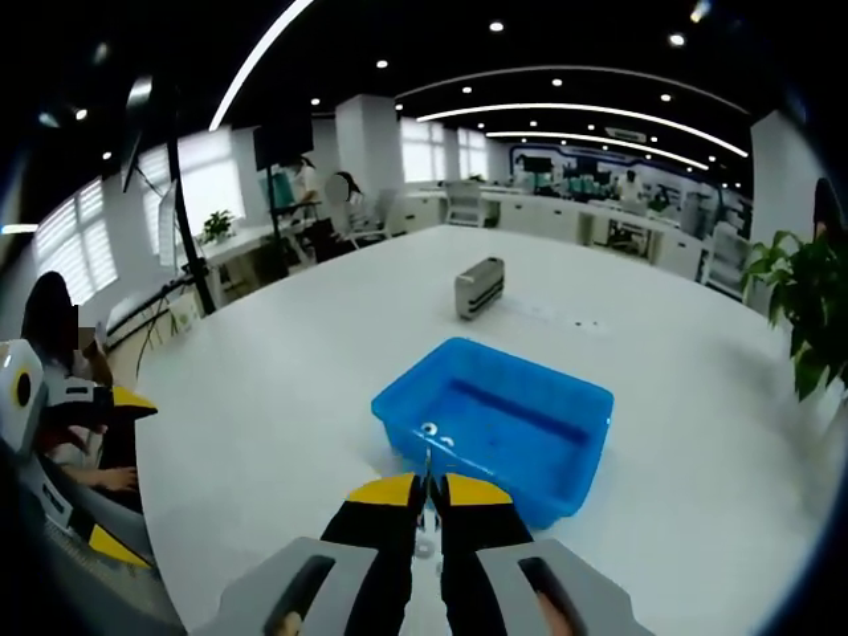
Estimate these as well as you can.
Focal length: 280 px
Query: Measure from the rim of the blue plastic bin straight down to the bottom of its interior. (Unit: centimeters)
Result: 5.0
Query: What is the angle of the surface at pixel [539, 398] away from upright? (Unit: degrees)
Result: 9
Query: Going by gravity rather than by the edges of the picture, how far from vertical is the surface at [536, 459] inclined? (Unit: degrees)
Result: 90
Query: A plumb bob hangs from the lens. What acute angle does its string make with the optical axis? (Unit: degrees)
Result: 61
